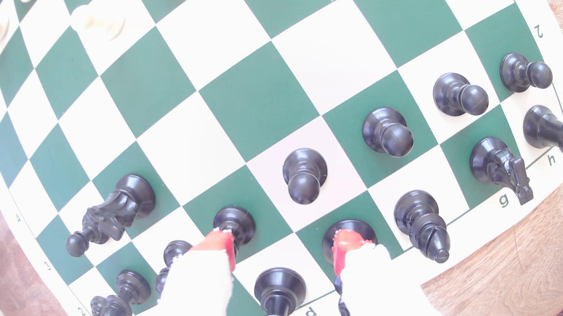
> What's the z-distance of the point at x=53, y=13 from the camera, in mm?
That's 148 mm.
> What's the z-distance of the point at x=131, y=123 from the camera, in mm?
That's 158 mm.
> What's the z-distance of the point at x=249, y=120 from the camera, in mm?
That's 154 mm.
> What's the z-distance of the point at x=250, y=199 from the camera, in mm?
That's 161 mm.
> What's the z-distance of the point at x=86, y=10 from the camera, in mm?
That's 121 mm.
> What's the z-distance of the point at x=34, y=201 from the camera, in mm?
That's 174 mm.
